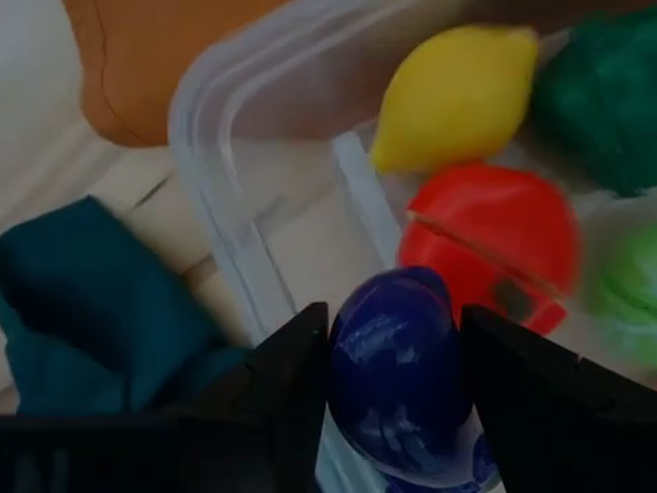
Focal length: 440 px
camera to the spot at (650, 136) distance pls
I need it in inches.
4.9in or so.
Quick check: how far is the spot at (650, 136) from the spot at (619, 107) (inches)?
That's roughly 0.5in.
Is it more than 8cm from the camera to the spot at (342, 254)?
Yes
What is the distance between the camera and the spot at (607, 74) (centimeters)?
Roughly 11.9cm.
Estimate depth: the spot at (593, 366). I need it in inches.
It's 2.7in away.
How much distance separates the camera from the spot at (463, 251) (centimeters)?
It's 12.1cm away.
